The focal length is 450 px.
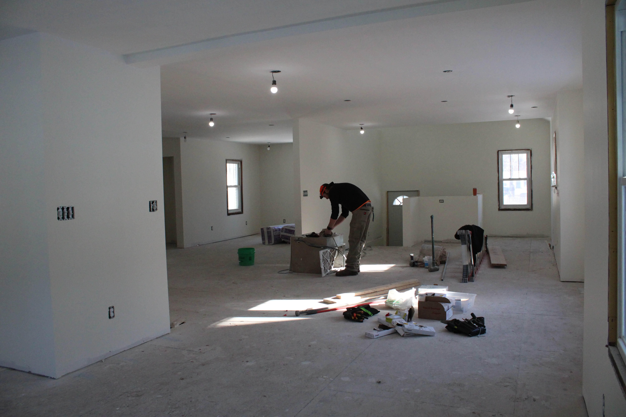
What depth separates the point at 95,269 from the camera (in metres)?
3.64

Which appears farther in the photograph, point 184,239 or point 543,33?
point 184,239

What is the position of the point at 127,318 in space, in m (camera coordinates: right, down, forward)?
(-1.62, 0.96, 3.93)

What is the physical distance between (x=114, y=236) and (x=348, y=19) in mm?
2564

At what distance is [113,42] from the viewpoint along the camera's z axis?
3.54 meters

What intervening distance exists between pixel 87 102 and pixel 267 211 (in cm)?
1053

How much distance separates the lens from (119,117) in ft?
12.6

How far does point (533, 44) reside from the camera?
4234 mm

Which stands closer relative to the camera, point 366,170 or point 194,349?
point 194,349

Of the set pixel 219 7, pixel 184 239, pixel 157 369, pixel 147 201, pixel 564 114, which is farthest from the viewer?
pixel 184 239

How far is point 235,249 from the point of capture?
33.9 ft

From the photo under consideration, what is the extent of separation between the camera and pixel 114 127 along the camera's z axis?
12.5ft

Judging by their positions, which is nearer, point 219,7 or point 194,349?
point 219,7

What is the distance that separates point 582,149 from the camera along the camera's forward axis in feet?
19.6

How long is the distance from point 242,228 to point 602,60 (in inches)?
463

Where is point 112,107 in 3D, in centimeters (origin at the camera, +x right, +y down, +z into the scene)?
(-169, -84, 378)

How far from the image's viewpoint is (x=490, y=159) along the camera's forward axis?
1228 centimetres

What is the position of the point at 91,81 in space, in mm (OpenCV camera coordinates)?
(-1783, -1023, 3621)

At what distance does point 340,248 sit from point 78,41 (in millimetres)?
4775

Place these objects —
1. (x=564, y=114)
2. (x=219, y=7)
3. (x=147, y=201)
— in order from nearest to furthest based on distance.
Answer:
(x=219, y=7), (x=147, y=201), (x=564, y=114)

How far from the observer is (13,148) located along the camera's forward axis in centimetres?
345

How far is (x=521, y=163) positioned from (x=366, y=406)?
10892 mm

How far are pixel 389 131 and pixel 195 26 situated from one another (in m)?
10.7
